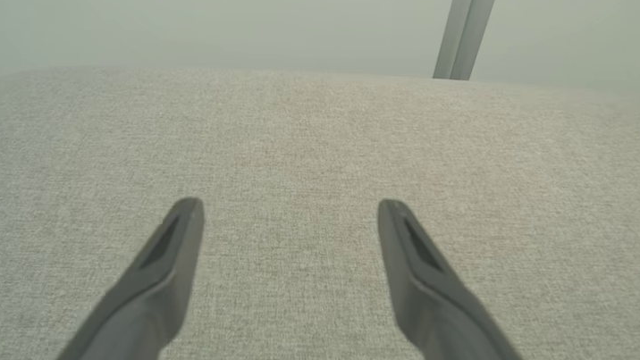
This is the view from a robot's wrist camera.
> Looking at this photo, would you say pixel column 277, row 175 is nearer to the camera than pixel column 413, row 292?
no
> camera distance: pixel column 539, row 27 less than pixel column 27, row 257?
no
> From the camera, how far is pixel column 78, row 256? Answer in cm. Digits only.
21
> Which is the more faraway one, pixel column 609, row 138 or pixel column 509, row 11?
pixel column 509, row 11
